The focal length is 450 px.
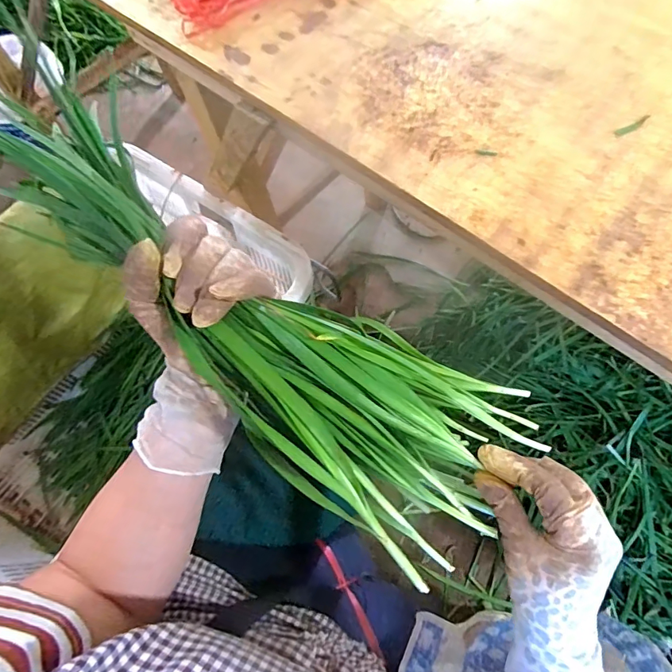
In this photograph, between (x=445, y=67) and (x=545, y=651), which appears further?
(x=445, y=67)

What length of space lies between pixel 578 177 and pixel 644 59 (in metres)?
0.19

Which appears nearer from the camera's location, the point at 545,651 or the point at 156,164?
the point at 545,651

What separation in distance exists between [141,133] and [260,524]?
1260 mm

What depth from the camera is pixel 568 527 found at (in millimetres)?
253

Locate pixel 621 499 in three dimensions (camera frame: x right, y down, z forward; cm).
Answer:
(54.1, 30.8, 76.0)

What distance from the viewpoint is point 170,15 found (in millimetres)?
558

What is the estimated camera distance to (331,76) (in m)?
0.49

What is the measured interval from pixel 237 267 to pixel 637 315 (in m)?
0.31

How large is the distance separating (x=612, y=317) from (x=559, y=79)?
0.28 m

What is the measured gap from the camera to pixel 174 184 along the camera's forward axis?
2.682 ft

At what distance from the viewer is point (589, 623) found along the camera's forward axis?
254 mm

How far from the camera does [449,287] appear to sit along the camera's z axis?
1054 millimetres

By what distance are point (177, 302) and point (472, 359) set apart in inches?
29.56

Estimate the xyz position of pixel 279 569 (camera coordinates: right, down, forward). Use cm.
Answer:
(-5.6, 25.3, 48.0)

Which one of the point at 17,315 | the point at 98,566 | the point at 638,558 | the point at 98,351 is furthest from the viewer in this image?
the point at 98,351

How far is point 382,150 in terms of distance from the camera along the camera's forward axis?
1.440 ft

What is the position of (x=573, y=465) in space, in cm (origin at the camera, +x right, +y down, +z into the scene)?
(45.5, 24.6, 78.4)

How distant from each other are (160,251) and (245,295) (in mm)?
57

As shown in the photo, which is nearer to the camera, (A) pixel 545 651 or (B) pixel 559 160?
(A) pixel 545 651

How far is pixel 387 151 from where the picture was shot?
1.436 feet

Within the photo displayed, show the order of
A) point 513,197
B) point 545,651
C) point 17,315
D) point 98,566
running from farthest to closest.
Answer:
point 17,315
point 513,197
point 98,566
point 545,651

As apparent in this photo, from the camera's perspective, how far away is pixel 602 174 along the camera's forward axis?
15.74 inches
